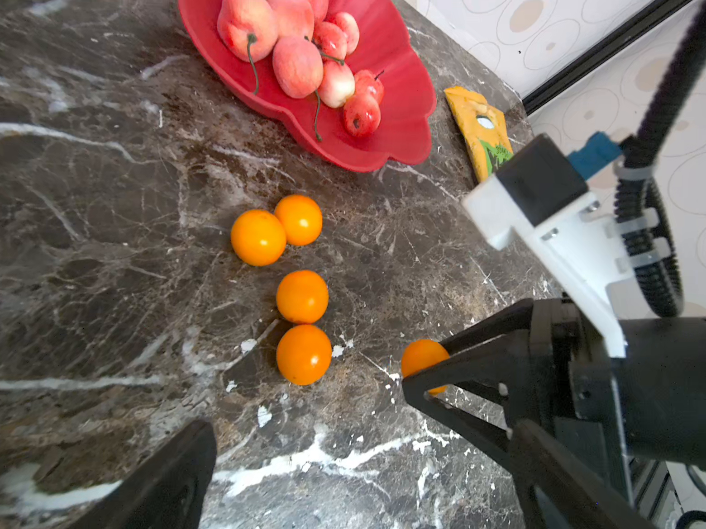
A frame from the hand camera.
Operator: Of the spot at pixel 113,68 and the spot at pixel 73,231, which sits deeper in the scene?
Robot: spot at pixel 113,68
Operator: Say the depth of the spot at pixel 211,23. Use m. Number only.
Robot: 0.219
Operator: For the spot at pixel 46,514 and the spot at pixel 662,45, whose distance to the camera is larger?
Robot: spot at pixel 662,45
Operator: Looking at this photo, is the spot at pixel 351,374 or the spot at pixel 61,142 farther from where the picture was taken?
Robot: spot at pixel 351,374
